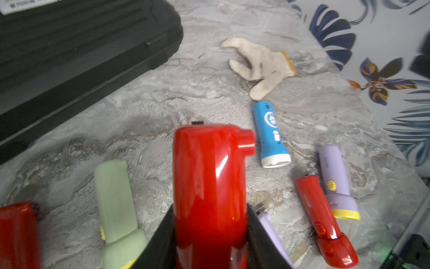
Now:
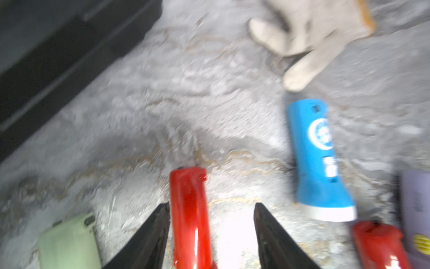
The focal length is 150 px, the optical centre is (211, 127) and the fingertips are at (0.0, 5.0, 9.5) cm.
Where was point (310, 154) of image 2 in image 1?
[266, 130]
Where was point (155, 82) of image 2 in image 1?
[172, 87]
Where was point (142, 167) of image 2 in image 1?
[161, 137]
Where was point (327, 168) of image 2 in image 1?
[275, 135]
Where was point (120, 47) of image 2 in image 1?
[153, 64]
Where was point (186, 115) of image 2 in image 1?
[191, 108]
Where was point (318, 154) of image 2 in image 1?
[270, 129]
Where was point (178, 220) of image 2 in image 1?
[185, 157]
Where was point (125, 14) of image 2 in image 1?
[165, 46]
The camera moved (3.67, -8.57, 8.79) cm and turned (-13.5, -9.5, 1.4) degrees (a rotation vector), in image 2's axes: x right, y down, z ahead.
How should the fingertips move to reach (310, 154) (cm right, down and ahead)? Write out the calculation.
Same point in image 1: (266, 130)
Lens distortion: small
Without the rotation = (266, 130) rotated by (13.5, 9.5, -1.4) degrees = (298, 91)
Disparity in y = 91 - 154 = -63 px
Pixels from centre = 91 - 127 = -36 px
Depth = (focal length * move down - pixels from centre * move ahead) / disparity = (150 * (-8.57) - (-36) * 8.79) / (-63) = (-1285.5 - (-316.44)) / (-63) = -969.06 / (-63) = 15.4 cm
Right of the camera: about 10.1 cm
Down from the camera: about 2.6 cm
From the fingertips = (right, down, depth) - fingertips = (10.1, 2.6, 15.4) - (0.0, 5.0, 9.5) = (10.1, -2.4, 5.9) cm
Between the fingers? no
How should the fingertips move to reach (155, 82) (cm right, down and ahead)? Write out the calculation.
Same point in image 1: (172, 87)
Lens distortion: small
Without the rotation = (172, 87) rotated by (13.5, 9.5, -1.4) degrees = (194, 48)
Disparity in x = 194 - 155 = 39 px
Pixels from centre = 194 - 211 = -17 px
Depth = (focal length * move right - pixels from centre * move ahead) / disparity = (150 * 3.67 - (-17) * 8.79) / 39 = (550.5 - (-149.43)) / 39 = 699.93 / 39 = 17.9 cm
Right of the camera: about -6.7 cm
Down from the camera: about -5.0 cm
From the fingertips = (right, down, depth) - fingertips = (-6.7, -5.0, 17.9) - (0.0, 5.0, 9.5) = (-6.7, -10.0, 8.4) cm
Between the fingers? no
